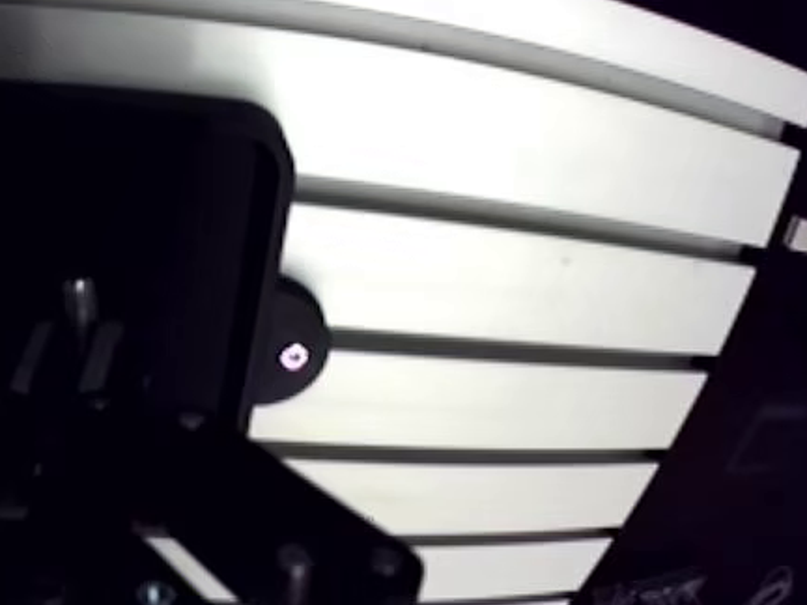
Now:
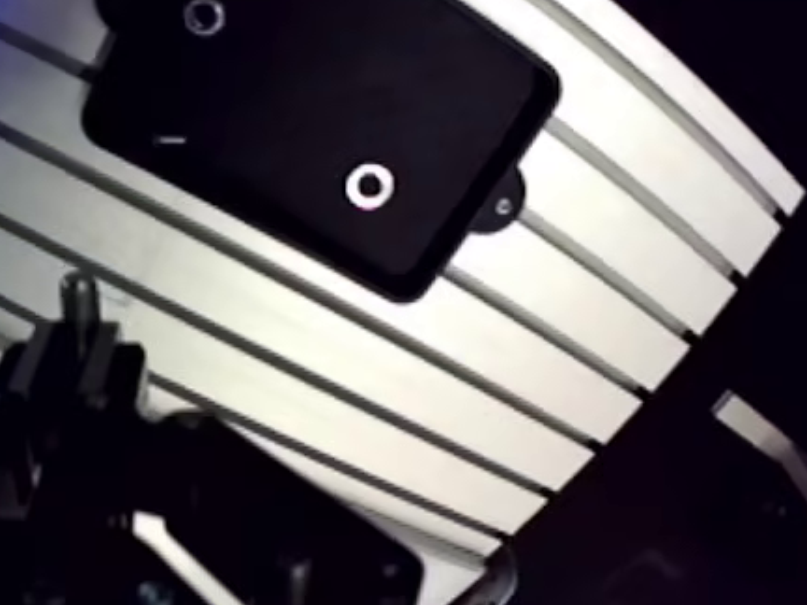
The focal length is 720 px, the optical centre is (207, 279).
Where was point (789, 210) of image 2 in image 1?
[804, 118]
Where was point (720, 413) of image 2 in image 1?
[794, 243]
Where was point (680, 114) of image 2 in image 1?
[563, 56]
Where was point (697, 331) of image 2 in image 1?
[712, 353]
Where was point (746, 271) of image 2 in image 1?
[762, 240]
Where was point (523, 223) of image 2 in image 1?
[354, 345]
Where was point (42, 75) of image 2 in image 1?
out of view
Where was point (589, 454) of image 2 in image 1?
[604, 544]
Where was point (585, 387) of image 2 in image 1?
[562, 488]
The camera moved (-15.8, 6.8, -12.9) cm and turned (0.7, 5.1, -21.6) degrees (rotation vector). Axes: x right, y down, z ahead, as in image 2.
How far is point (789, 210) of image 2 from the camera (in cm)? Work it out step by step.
Same point in image 1: (804, 118)
Lens distortion: too large to triangulate
Depth by eye ≈ 33.5 cm
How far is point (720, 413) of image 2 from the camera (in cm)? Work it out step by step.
Same point in image 1: (794, 243)
Lens distortion: too large to triangulate
Depth by eye ≈ 150.7 cm
